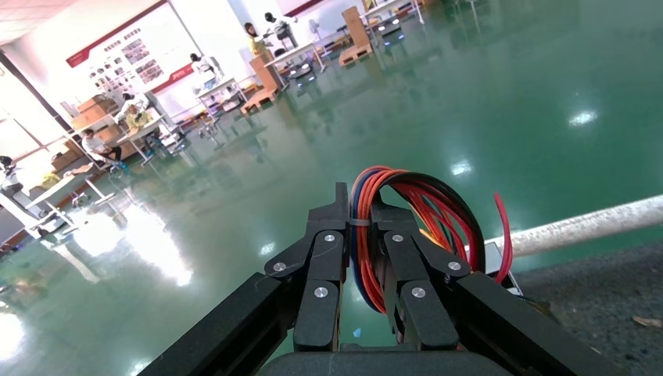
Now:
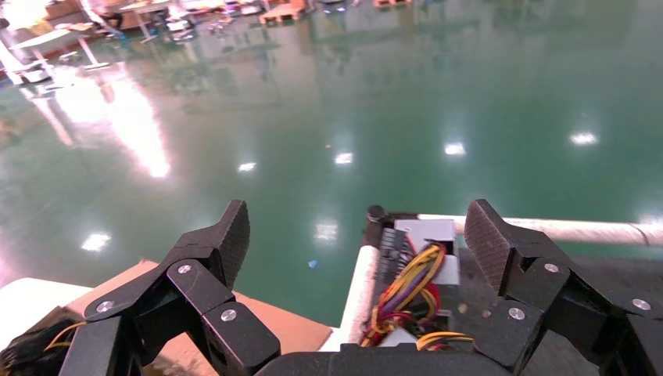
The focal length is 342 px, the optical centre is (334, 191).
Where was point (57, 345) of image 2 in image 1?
out of view
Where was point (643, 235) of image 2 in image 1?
out of view
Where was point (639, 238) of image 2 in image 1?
out of view
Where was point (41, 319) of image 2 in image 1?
out of view
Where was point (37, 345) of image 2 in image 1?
out of view
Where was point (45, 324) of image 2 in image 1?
out of view
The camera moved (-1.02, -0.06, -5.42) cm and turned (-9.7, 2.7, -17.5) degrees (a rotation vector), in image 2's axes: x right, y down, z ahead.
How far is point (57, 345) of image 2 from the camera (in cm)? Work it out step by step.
Same point in image 1: out of view, so can't triangulate
Depth by eye: about 43.2 cm
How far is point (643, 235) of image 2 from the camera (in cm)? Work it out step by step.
Same point in image 1: out of view, so can't triangulate
Depth by eye: about 42.0 cm
